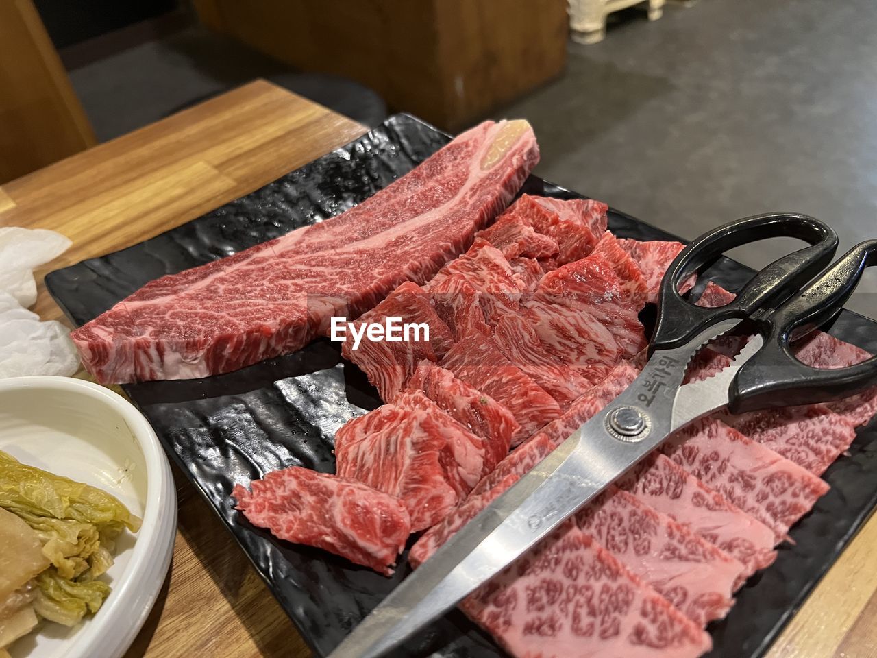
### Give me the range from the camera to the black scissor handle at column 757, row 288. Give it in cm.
I'd say 32.3 centimetres.

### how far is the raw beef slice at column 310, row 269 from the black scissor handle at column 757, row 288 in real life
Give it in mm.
Just about 183 millimetres.

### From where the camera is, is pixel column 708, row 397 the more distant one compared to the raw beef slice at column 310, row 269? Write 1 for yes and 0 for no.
0

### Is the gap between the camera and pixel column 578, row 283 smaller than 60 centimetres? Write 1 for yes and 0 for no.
1

